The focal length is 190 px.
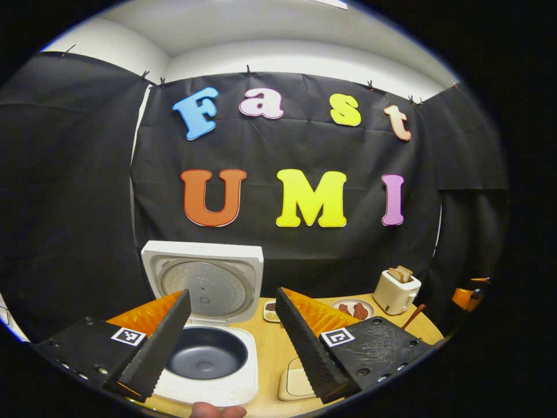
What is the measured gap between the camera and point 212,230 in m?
0.781

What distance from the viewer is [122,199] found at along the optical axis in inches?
24.91

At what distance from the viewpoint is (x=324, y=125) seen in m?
0.812

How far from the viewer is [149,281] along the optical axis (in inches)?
10.52

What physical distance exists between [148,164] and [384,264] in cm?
133.0

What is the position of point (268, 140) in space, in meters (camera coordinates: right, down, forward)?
(-0.035, -0.357, 0.805)

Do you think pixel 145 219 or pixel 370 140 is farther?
pixel 370 140

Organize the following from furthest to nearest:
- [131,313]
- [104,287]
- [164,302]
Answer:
1. [104,287]
2. [164,302]
3. [131,313]

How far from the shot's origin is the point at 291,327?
0.102 metres

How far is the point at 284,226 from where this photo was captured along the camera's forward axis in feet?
2.686

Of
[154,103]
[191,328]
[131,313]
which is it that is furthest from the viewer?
[154,103]

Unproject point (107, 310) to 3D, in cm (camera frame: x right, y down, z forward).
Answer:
(-74.9, 54.8, 43.9)

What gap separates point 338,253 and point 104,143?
4.046 feet

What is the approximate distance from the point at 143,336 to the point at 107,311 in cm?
93.0

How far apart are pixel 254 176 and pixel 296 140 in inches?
11.06

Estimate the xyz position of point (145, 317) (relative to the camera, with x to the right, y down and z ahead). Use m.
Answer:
(-0.076, 0.077, 0.073)

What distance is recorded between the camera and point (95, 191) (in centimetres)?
48.0

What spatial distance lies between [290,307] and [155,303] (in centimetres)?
9.7

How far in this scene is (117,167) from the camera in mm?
593

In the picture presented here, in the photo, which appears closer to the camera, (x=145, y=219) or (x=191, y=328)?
(x=191, y=328)

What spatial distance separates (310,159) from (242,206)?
39.5 centimetres

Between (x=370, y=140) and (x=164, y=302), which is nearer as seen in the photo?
(x=164, y=302)

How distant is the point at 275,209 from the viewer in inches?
32.10
